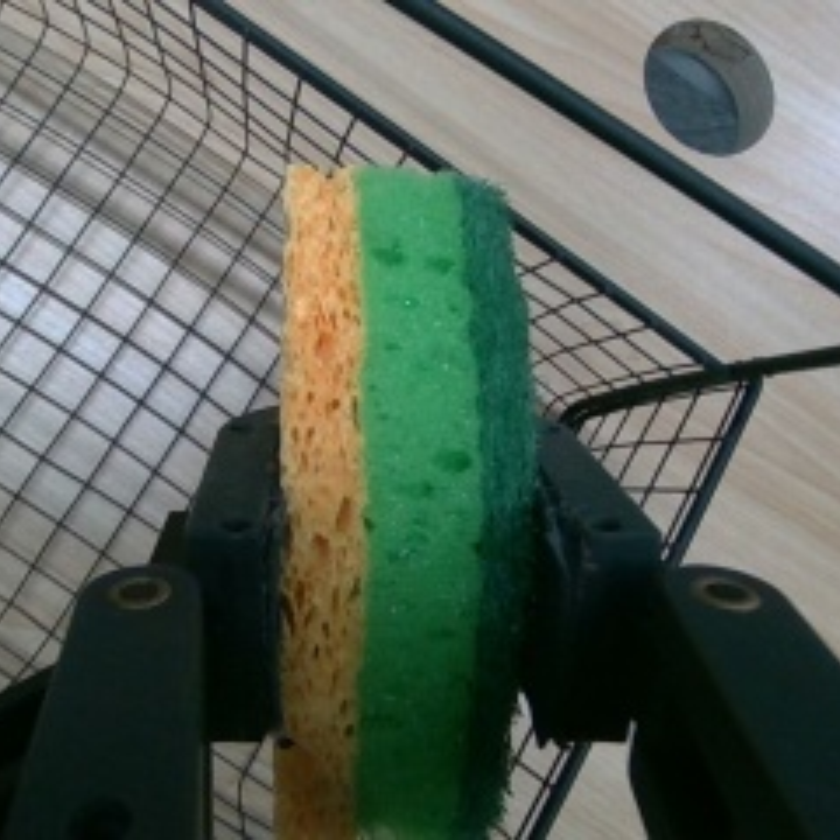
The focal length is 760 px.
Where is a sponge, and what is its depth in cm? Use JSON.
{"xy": [404, 390], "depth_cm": 7.8}
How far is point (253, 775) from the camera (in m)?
0.20
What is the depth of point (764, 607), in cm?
6.8
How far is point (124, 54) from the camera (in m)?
0.22
